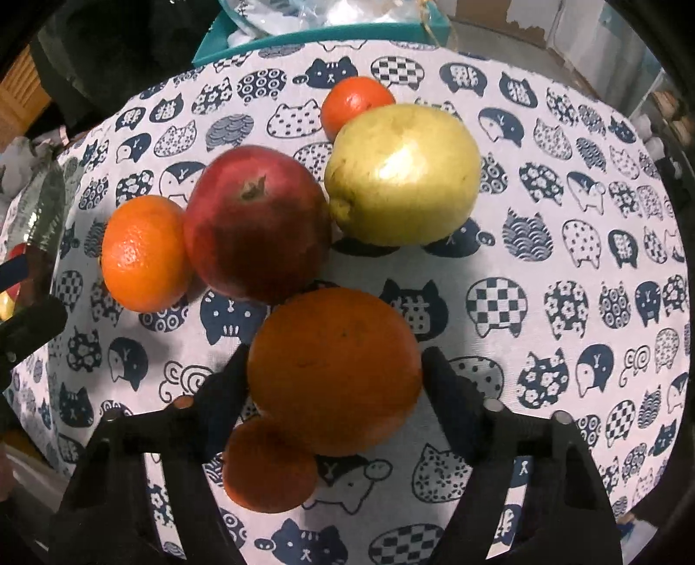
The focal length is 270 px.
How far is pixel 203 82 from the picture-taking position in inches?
6.70

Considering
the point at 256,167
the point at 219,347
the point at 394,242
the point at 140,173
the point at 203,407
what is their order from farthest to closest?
the point at 140,173, the point at 219,347, the point at 394,242, the point at 256,167, the point at 203,407

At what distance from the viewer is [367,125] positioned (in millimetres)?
94

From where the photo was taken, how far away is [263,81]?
16.3cm

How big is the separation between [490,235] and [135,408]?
0.809ft

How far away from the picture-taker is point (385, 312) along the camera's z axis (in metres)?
0.093

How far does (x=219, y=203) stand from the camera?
0.293ft

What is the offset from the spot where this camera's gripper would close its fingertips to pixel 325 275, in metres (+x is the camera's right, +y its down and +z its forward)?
(-0.006, -0.039, 0.011)

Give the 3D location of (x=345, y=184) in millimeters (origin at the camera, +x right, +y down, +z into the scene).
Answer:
(4, -38, 99)

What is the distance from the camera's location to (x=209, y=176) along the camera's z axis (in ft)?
0.307

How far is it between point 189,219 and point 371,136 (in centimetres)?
8.0

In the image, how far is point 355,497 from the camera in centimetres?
9.9

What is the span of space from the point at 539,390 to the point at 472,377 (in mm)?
47

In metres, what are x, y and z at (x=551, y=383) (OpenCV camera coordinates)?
(0.124, 0.059, 0.109)

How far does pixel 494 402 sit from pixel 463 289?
7.4 centimetres

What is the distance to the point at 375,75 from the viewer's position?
0.157 m

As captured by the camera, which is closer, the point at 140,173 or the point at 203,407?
the point at 203,407

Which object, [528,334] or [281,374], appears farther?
[528,334]

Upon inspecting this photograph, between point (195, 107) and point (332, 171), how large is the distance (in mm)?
174

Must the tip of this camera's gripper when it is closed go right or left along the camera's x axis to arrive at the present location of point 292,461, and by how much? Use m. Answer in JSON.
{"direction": "left", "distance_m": 0.018}

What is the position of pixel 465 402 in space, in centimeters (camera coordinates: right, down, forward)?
(4.0, 3.8, 7.0)

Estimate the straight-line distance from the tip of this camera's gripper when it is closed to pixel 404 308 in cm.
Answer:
4.1

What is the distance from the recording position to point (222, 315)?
5.48 inches

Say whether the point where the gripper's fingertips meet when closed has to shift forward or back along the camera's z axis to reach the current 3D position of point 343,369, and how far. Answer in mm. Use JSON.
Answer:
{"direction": "back", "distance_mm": 50}

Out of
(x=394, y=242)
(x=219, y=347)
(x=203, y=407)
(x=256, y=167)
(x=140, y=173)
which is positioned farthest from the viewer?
(x=140, y=173)

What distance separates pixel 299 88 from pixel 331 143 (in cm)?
6.3

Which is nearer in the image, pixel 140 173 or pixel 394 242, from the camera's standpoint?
pixel 394 242
